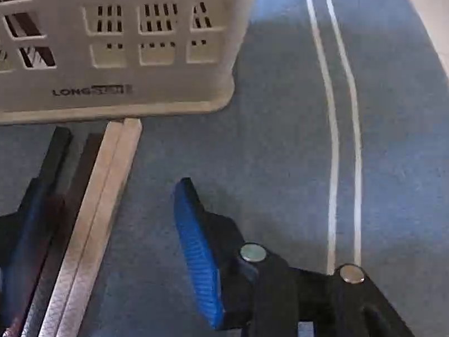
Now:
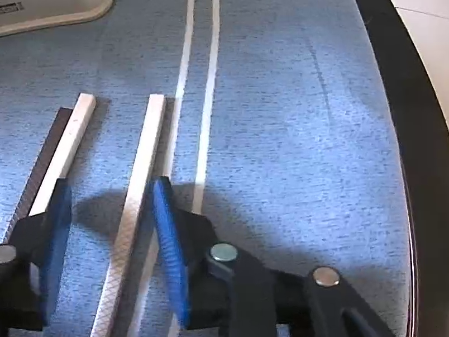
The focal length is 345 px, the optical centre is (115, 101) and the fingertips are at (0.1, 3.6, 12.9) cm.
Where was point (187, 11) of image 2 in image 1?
[327, 115]
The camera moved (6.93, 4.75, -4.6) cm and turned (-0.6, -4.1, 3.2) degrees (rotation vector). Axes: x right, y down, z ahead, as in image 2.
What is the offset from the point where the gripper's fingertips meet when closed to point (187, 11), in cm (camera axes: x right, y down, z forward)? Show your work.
Match in image 1: (327, 115)
Lens distortion: too large to triangulate
Depth ~ 17.6 cm
Right of the camera ~ 3.8 cm
Down from the camera ~ -4.8 cm
Offset = (right, down, depth) - fingertips = (3.8, -4.8, 17.6) - (0.1, 3.6, 12.9) = (3.7, -8.4, 4.7) cm
Between the fingers? no
